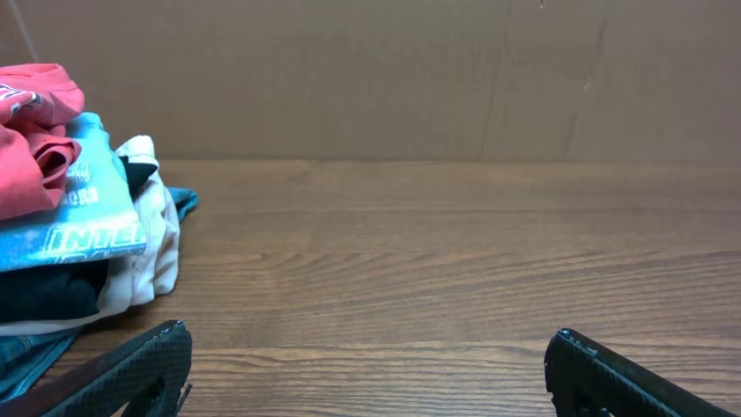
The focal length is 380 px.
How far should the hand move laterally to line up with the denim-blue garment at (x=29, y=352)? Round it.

24 centimetres left

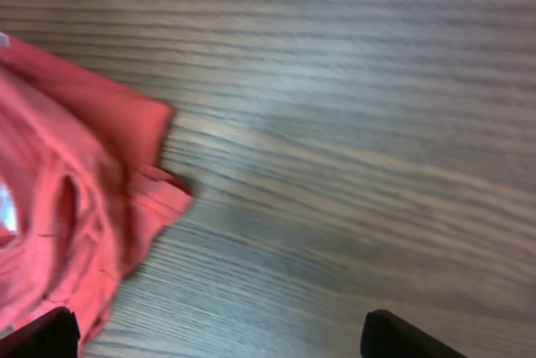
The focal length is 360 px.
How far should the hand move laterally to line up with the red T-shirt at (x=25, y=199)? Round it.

11 centimetres left

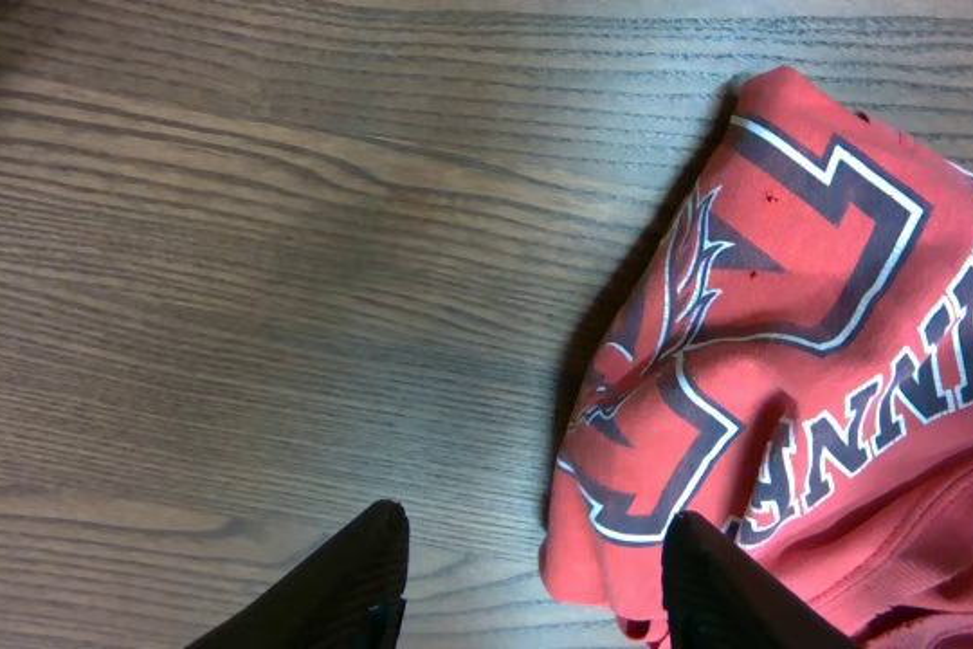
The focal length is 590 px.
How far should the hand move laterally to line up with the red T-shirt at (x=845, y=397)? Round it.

9 centimetres right

